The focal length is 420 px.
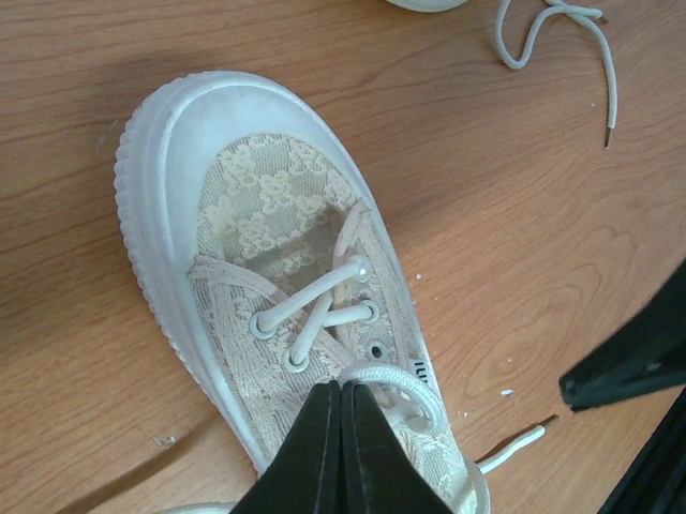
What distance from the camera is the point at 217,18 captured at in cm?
19.3

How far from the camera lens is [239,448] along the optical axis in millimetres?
176

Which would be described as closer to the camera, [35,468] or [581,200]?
[35,468]

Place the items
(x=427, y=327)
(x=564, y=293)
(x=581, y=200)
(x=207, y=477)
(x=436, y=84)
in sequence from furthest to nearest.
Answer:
(x=581, y=200) → (x=564, y=293) → (x=436, y=84) → (x=427, y=327) → (x=207, y=477)

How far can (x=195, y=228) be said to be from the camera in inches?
5.23

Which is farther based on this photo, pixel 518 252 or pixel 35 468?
pixel 518 252

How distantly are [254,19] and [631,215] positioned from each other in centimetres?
33.0

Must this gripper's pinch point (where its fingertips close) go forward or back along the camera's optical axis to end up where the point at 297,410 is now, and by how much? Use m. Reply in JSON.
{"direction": "forward", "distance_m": 0.038}

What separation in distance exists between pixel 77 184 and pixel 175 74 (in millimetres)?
64

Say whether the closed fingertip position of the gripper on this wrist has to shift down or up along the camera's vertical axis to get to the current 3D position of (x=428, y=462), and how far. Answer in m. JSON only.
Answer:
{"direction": "down", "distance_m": 0.039}

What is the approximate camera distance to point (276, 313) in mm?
135

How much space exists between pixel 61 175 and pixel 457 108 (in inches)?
8.53

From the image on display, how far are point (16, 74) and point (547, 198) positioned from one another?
0.303m

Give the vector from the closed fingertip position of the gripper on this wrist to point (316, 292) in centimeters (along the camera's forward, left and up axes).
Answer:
(4.6, 0.8, 2.3)

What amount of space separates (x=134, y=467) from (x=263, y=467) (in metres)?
0.057

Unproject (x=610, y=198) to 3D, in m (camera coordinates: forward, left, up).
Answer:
(0.333, -0.218, 0.049)

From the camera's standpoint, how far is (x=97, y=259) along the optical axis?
0.523 feet

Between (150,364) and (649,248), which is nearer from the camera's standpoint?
(150,364)

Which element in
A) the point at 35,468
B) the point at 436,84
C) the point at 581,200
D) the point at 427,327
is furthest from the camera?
the point at 581,200

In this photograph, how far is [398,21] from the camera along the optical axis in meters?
0.247

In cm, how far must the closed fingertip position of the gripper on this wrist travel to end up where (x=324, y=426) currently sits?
2.3

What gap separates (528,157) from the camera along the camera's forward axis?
29.0 centimetres

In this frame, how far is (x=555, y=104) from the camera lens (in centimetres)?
31.2

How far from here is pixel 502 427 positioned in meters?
0.249

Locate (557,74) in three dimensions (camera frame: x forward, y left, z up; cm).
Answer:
(31.8, -16.8, 14.2)

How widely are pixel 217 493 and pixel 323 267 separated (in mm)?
102

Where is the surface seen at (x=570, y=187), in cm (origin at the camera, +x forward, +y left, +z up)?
(31.0, -17.2, 5.3)
